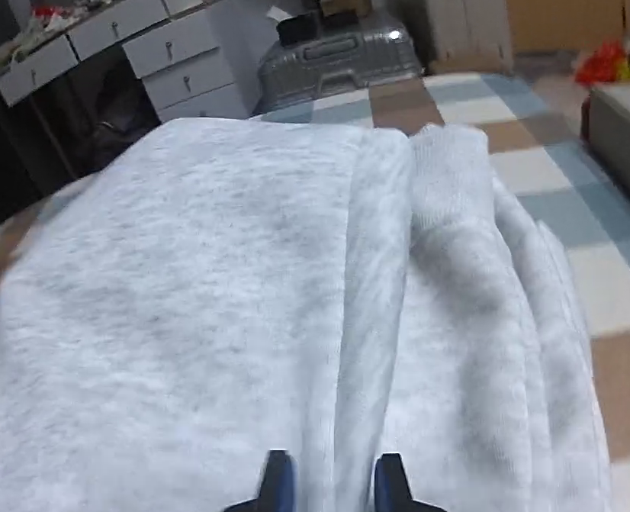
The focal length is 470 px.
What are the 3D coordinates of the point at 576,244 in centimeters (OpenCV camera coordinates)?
(14.1, -1.1, 22.9)

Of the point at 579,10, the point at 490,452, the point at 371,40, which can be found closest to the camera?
the point at 490,452

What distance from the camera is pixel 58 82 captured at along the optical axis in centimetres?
166.1

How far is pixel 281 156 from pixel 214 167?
0.027m

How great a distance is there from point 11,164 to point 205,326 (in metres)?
1.974

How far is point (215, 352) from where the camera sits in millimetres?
135

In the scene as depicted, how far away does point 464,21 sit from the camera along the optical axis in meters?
1.374

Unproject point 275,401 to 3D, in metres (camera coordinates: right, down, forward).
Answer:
(-0.011, 0.038, 0.121)

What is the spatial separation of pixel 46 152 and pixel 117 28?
655 millimetres

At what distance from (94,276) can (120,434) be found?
0.063 metres

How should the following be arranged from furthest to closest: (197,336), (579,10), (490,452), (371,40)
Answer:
(579,10)
(371,40)
(197,336)
(490,452)

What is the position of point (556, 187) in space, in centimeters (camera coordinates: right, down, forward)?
(15.3, -5.0, 27.4)

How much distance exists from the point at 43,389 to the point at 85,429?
0.029 metres

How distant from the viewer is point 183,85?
61.58 inches

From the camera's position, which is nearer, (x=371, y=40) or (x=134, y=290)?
(x=134, y=290)

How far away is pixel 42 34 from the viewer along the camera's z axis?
140.4 centimetres

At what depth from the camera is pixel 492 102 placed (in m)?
0.403

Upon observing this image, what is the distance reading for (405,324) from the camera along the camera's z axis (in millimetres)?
137

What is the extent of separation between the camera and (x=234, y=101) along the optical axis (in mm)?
1611

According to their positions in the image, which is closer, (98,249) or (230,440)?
(230,440)

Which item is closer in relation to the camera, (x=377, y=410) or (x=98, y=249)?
(x=377, y=410)

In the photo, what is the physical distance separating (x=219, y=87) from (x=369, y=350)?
162.0 centimetres

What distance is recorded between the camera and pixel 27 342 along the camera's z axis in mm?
153
